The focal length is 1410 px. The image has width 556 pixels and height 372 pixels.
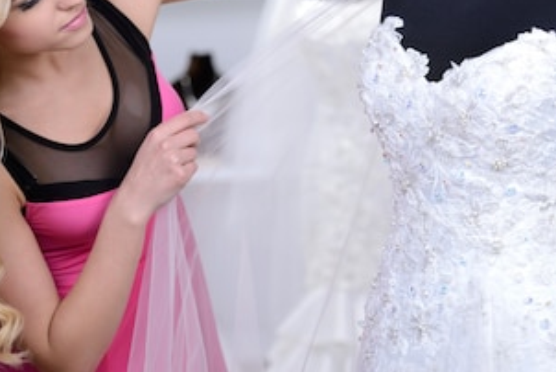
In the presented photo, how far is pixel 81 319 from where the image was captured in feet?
5.72

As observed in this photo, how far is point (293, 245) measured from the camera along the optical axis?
7.72 feet

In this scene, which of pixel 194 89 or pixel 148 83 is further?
pixel 194 89

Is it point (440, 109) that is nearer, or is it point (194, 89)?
point (440, 109)

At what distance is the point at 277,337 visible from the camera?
2.44 m

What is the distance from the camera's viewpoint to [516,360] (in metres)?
1.56

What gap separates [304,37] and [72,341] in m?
0.54

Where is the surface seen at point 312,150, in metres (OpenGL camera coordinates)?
(0.07, 0.07, -2.85)

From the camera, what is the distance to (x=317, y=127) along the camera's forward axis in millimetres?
3094

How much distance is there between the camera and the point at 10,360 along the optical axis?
175 cm

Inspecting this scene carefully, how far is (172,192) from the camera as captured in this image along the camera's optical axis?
1723 millimetres

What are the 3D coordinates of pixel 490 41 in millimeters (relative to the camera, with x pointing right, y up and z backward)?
(248, 168, -1634)

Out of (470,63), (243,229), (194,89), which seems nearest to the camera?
(470,63)

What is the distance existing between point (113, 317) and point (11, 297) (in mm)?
138

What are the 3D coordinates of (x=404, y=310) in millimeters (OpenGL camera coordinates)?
(148, -145, -1654)

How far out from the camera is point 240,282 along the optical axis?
1968mm

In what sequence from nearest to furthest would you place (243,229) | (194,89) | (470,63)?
(470,63) → (243,229) → (194,89)

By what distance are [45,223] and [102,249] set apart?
12 cm

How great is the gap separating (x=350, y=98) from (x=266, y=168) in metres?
1.00

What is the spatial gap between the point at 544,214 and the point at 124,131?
0.56 metres

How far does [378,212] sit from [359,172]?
28.7 inches

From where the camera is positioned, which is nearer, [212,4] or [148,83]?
[148,83]

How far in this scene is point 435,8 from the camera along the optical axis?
1700 millimetres
